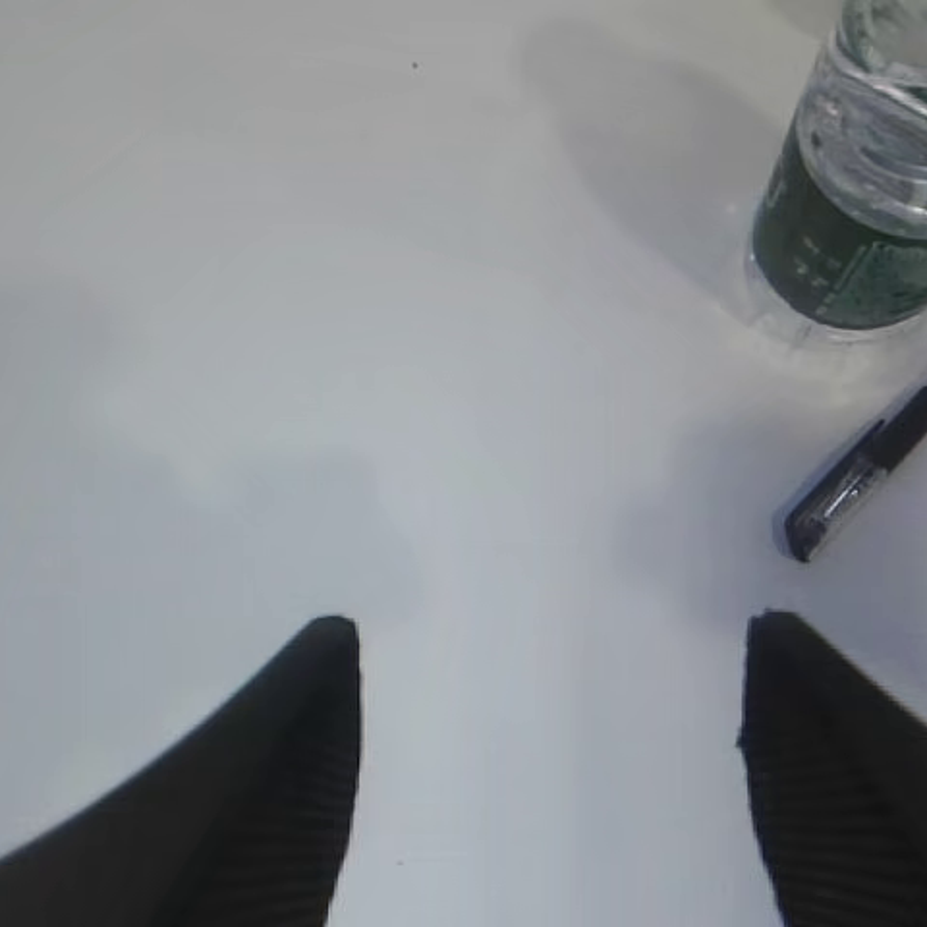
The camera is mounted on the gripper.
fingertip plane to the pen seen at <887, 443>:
16.9 cm.
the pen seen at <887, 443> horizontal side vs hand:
Right.
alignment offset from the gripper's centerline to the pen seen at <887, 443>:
10.4 cm to the right / 3.5 cm down.
